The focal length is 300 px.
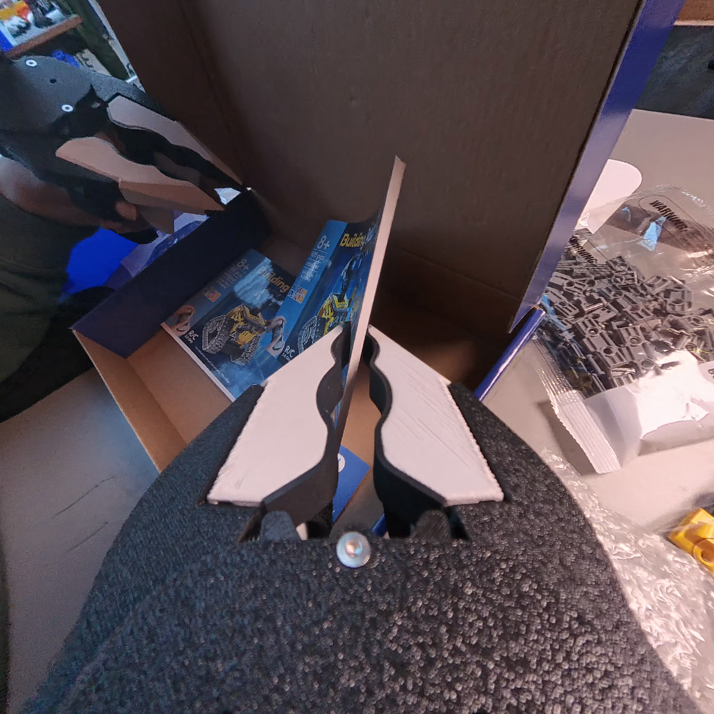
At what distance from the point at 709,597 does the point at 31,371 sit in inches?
21.07

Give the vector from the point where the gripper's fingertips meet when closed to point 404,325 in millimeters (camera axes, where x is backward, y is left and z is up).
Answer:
(-108, -42, 13)

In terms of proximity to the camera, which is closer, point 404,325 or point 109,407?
point 404,325

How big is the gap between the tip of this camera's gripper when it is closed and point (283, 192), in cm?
21.3

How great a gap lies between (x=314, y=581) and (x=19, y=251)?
385 millimetres

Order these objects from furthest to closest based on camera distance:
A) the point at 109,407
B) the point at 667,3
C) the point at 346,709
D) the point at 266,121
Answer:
the point at 109,407
the point at 266,121
the point at 667,3
the point at 346,709

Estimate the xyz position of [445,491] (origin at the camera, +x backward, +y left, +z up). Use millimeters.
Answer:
(-65, -19, -29)

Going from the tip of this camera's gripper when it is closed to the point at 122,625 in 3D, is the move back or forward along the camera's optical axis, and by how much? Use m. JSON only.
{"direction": "back", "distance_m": 0.109}

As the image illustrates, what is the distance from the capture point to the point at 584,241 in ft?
0.80

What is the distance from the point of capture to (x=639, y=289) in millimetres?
209

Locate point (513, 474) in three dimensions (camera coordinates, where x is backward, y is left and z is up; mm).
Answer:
(-69, -36, -27)

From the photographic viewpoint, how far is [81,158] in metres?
0.19

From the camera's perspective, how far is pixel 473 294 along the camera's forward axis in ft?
0.69

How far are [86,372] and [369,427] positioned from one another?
325 millimetres

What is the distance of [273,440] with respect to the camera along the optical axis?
3.02 inches

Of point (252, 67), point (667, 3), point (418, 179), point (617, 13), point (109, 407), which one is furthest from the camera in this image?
point (109, 407)

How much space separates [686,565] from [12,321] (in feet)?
1.77

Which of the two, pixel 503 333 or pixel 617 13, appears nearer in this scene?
pixel 617 13

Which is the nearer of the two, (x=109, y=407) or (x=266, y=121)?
(x=266, y=121)

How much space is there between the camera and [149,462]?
254 millimetres

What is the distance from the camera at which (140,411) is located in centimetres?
23.5

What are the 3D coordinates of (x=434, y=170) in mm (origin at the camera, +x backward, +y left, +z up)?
(-169, -44, 106)

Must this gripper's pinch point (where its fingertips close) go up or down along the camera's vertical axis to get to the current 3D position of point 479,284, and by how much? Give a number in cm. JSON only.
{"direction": "up", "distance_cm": 3.4}

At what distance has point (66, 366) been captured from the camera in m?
0.32

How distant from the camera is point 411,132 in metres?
0.16

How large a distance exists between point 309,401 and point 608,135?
4.97 inches

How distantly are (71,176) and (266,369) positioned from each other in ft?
0.58
